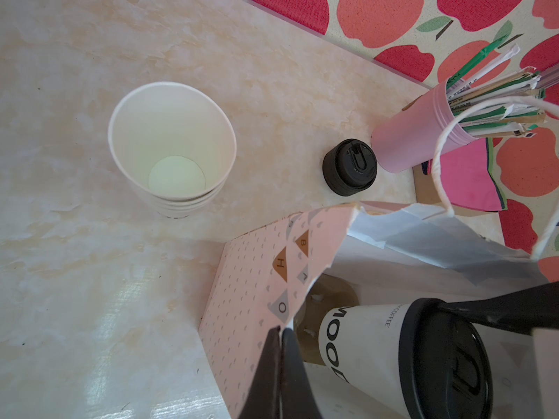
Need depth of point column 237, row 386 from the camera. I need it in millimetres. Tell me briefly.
Around 130 millimetres.
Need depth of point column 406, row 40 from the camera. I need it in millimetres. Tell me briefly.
Around 540 millimetres.
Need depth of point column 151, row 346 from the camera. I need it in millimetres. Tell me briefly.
Around 275 millimetres.
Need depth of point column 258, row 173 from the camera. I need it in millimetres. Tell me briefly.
Around 373 millimetres.
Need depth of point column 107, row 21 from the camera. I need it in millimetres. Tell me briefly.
Around 325 millimetres.
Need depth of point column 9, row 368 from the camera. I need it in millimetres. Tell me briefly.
Around 226 millimetres.
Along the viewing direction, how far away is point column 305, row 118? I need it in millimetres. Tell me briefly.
I'd estimate 435 millimetres.
